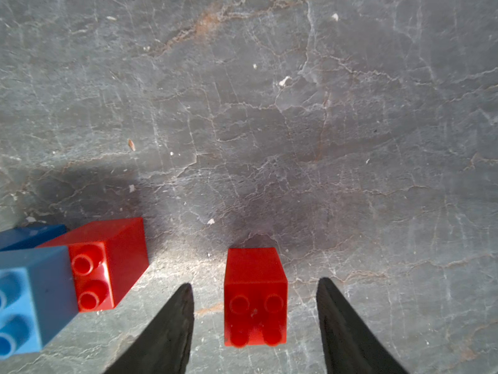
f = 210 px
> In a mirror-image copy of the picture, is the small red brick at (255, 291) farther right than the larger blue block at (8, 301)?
no
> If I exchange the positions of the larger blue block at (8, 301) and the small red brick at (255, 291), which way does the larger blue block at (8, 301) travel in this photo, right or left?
right
